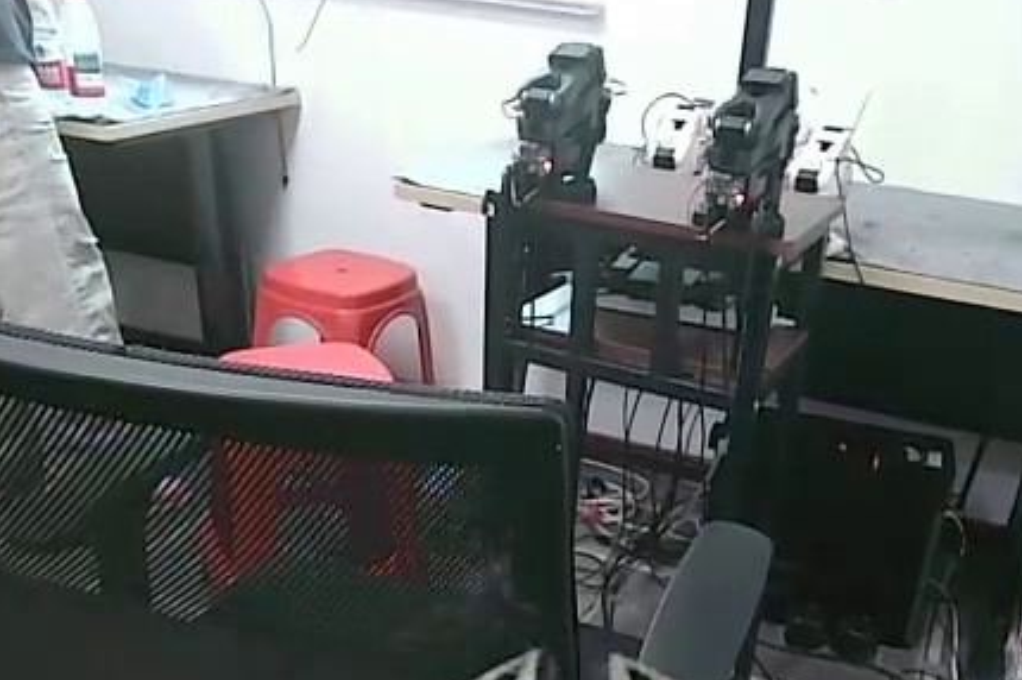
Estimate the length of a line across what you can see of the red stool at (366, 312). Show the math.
True size ≈ 29.1 cm
Opposite edges: (262, 286), (428, 328)
Size in pixels = sqrt((428 - 262)^2 + (328 - 286)^2) = 171 px
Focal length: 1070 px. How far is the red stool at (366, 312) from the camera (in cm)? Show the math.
Depth = focal length * true size / size in pixels = 1070 * 29.1 / 171 = 182.1 cm
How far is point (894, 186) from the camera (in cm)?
155.3
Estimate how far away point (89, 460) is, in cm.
50.6
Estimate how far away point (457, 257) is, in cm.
194.7
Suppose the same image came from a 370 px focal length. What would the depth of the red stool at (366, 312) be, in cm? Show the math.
Depth = focal length * true size / size in pixels = 370 * 29.1 / 171 = 63.0 cm
